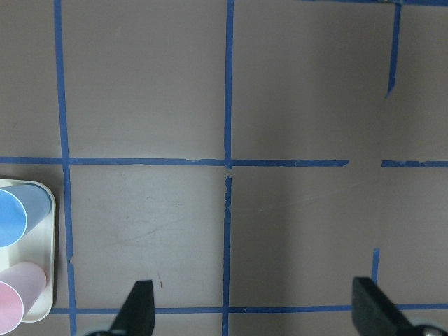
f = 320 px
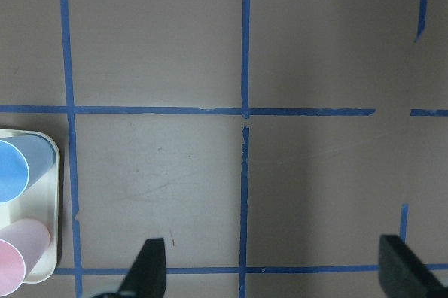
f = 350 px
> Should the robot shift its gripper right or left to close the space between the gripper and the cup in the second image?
left
